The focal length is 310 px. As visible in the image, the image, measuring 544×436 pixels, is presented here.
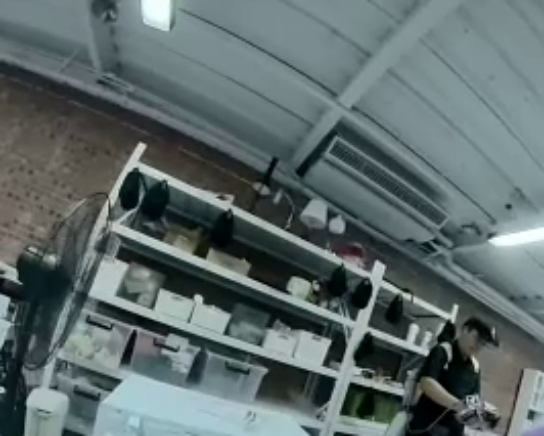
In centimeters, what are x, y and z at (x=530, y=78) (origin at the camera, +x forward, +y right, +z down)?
(141.7, 135.6, -93.6)

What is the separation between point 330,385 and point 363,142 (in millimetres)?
2128

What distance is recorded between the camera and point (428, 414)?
56.11 inches

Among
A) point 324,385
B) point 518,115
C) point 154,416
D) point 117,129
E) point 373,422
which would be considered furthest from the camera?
point 117,129

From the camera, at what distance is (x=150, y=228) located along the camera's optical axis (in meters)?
2.370

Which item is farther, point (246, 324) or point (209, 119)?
point (209, 119)

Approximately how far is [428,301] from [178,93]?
11.114 ft

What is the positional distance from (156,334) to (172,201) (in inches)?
39.65

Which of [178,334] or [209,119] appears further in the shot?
[209,119]

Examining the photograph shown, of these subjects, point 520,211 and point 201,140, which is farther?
point 201,140

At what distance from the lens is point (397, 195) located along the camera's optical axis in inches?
103.34

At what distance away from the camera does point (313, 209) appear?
8.240ft

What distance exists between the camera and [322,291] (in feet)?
7.968

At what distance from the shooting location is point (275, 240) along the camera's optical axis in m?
2.444

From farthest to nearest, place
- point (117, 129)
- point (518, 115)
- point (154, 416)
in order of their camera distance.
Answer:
1. point (117, 129)
2. point (518, 115)
3. point (154, 416)

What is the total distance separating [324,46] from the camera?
6.700 ft

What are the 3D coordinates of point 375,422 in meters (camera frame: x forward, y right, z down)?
(2.044, 0.773, 1.656)

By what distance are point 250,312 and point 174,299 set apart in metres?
0.517

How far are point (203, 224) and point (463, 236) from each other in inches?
102.76

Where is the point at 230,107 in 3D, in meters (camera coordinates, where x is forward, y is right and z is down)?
(3.007, -0.396, -0.996)

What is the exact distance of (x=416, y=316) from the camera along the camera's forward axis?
8.731 ft

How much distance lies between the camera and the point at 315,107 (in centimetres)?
255.2

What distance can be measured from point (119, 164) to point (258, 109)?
49.09 inches
